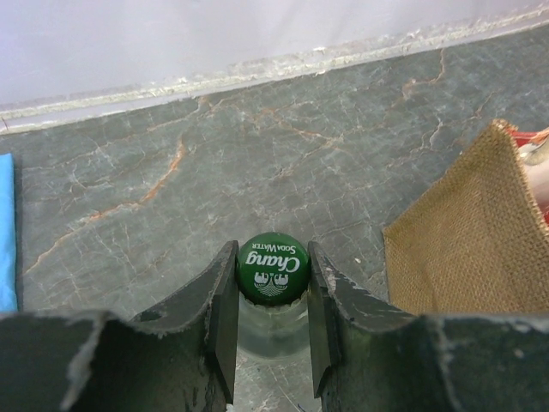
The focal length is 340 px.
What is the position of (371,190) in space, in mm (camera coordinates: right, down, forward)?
(90, -14, 326)

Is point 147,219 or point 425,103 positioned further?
point 425,103

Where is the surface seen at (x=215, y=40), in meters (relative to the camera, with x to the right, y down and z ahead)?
(-0.063, -0.162, 0.328)

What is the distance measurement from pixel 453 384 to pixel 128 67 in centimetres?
37.4

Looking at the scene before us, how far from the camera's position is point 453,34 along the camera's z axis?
0.41m

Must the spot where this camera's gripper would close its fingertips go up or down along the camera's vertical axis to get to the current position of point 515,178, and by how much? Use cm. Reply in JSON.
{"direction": "up", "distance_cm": 3.2}

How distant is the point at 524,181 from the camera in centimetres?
15.3

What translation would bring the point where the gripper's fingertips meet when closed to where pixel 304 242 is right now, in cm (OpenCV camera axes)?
(2.5, 1.4, 15.1)

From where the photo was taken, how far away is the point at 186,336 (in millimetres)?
39

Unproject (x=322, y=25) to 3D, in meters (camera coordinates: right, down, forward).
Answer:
(0.044, -0.186, 0.343)

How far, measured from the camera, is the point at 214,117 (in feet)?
1.17

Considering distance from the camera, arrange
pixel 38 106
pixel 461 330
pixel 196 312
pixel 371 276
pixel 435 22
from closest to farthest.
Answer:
pixel 461 330
pixel 196 312
pixel 371 276
pixel 38 106
pixel 435 22

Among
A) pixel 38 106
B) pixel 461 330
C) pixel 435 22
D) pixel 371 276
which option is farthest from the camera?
pixel 435 22

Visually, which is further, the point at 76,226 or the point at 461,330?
the point at 76,226

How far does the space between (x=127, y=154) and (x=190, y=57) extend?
117mm

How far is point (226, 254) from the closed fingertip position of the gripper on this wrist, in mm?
28

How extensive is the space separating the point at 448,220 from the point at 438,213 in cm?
1.2

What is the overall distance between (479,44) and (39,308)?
1.823 ft

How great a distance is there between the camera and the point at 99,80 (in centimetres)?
33.3

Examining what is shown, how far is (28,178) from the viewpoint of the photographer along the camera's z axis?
317mm

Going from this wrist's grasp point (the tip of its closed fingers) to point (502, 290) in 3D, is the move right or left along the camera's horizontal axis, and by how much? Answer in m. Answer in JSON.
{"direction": "right", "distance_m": 0.113}

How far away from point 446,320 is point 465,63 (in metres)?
0.47

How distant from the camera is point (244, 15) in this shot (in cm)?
31.3

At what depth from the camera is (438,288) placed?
0.22m

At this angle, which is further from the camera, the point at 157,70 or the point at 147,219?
the point at 157,70

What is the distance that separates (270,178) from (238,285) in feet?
0.77

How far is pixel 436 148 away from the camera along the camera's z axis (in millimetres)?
350
